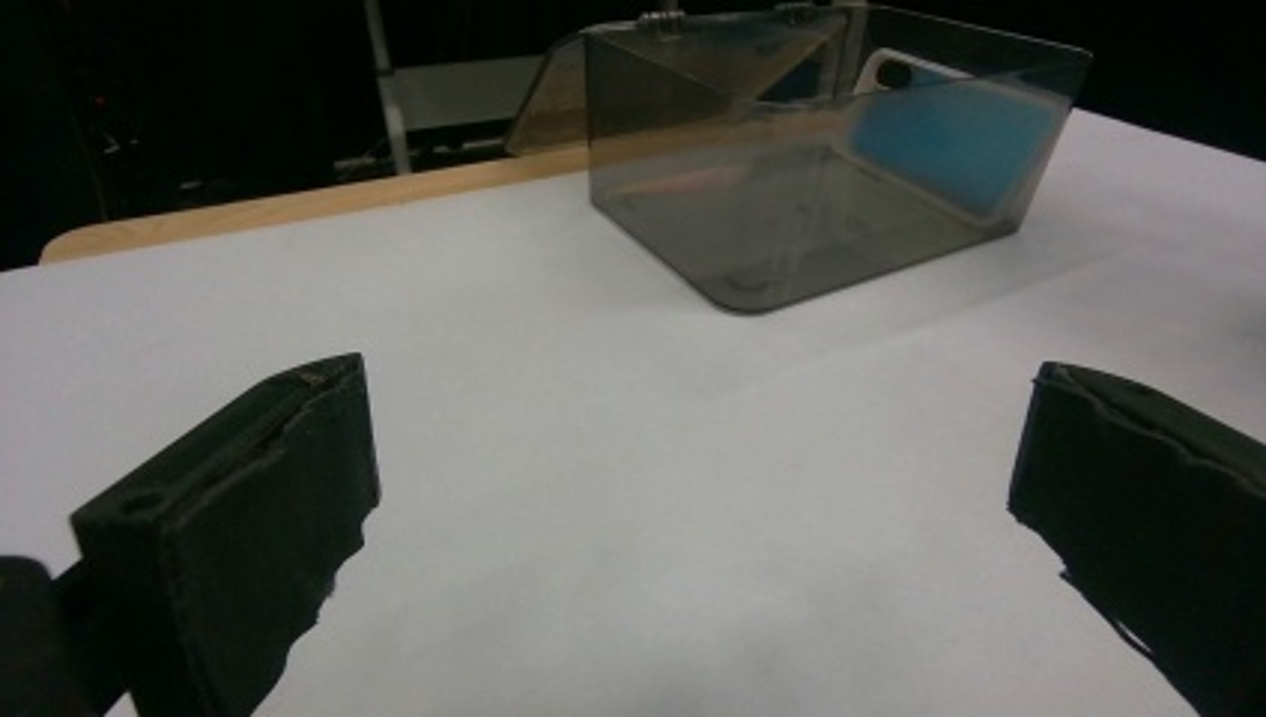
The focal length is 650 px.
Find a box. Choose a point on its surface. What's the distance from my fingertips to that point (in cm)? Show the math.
Where the fingertips would meet: pixel (688, 402), depth ≈ 11.4 cm
Box: pixel (807, 192), depth ≈ 28.0 cm
Ahead = object depth - fingertip depth = 28.0 - 11.4 = 16.6 cm
Right of the fingertips ≈ 6.6 cm
Down from the fingertips ≈ -7.9 cm
Total distance = sqrt(ahead^2 + right^2 + down^2) = sqrt(16.6^2 + 6.6^2 + (-7.9)^2) = 19.5 cm
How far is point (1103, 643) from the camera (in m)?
0.182
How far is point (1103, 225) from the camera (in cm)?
40.1
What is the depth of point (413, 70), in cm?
157.6
